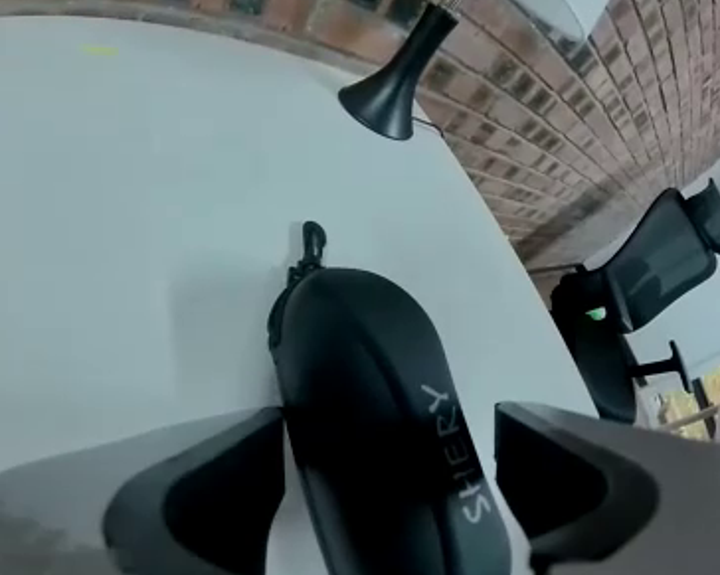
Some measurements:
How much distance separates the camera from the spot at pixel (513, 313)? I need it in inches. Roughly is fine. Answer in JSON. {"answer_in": 10}
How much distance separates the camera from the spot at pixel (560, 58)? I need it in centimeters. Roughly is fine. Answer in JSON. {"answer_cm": 38}
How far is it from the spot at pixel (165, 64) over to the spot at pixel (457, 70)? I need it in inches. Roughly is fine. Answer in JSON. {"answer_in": 16}
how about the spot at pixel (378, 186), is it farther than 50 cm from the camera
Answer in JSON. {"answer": false}
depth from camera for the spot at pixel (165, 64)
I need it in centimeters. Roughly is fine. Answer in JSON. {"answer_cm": 19}
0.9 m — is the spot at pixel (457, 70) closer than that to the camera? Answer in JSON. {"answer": true}
